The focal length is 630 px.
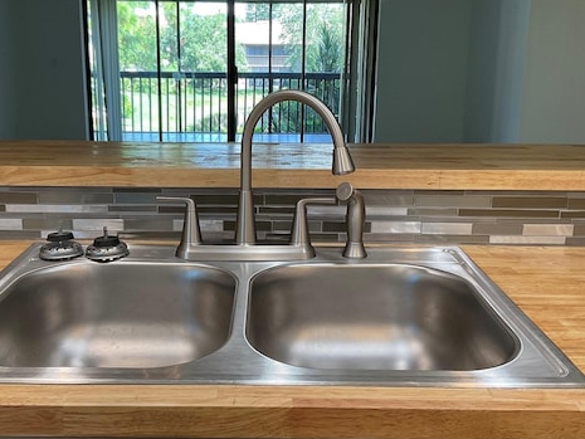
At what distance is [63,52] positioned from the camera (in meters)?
6.61

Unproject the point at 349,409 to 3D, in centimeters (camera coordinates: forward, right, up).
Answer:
(73, 6, -22)

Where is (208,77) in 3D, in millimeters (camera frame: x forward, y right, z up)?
(7107, -965, 1628)

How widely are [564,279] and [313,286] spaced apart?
445 mm

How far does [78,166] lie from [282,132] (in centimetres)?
664

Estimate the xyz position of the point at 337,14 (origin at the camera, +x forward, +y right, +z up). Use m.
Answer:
(7.06, 0.51, 2.32)

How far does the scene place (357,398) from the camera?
0.75 meters

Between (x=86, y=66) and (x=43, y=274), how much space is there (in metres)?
6.17

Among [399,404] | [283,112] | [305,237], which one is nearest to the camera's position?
[399,404]

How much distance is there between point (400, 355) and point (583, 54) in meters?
3.76

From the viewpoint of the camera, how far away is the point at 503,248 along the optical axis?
1.31 meters

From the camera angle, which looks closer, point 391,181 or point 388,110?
point 391,181

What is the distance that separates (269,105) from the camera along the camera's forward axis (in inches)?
45.1

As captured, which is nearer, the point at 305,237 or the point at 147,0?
the point at 305,237

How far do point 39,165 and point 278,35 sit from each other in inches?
243

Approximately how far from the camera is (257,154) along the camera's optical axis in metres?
1.49

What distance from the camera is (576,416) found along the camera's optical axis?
0.74 meters

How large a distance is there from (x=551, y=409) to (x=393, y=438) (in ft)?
0.60

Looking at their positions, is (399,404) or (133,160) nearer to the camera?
(399,404)

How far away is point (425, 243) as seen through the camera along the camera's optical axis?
1.30 m

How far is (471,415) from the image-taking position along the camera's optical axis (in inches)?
29.1

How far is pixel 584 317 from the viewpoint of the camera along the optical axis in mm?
993

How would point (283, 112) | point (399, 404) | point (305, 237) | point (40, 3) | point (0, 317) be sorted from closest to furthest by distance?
1. point (399, 404)
2. point (0, 317)
3. point (305, 237)
4. point (40, 3)
5. point (283, 112)
